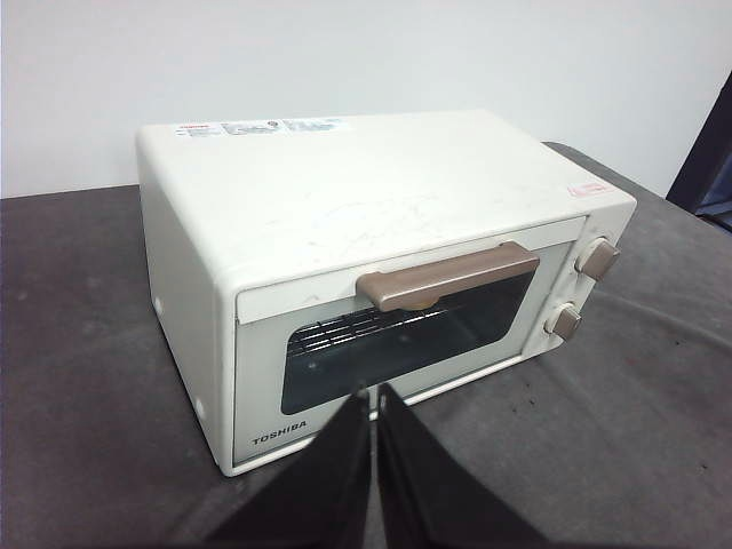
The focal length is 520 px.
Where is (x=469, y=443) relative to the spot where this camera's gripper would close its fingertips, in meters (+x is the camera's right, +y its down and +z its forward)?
(0.083, 0.120, 0.340)

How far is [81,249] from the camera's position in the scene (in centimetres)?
58.8

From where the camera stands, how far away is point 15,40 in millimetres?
549

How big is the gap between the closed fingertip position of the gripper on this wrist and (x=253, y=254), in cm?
18.5

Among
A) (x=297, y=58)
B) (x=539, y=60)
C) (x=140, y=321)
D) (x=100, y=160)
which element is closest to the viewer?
(x=140, y=321)

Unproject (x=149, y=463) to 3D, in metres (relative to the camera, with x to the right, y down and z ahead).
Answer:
(-0.172, 0.144, 0.399)

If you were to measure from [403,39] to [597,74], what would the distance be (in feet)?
1.713

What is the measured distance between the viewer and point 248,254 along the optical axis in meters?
0.289

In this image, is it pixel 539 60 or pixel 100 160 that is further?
pixel 539 60

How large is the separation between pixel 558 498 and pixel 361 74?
632mm

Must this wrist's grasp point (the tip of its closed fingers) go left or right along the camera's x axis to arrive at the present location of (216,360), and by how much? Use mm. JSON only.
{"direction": "left", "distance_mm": 96}

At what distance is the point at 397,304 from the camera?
0.998 ft

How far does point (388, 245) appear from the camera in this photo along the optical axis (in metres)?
0.320

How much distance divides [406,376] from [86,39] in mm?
516

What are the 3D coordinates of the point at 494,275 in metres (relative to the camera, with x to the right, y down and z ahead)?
(0.079, 0.000, 0.343)

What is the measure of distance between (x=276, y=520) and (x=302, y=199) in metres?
0.291

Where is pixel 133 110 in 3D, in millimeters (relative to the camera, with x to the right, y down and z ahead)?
(-303, -207, 656)

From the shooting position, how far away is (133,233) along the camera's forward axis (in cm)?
62.6

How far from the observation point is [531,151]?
19.27 inches

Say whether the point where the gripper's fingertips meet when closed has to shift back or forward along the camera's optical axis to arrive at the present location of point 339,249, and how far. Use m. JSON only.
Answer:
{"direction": "forward", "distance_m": 0.185}

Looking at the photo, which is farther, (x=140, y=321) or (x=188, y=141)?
(x=140, y=321)

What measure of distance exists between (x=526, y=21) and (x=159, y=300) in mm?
781

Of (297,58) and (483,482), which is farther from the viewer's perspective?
(297,58)

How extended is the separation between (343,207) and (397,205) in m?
0.040

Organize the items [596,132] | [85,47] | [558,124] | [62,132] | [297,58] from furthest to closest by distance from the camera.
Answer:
[596,132] > [558,124] > [297,58] > [62,132] > [85,47]

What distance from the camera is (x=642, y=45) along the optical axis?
1.108 m

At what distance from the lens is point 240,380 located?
1.043 feet
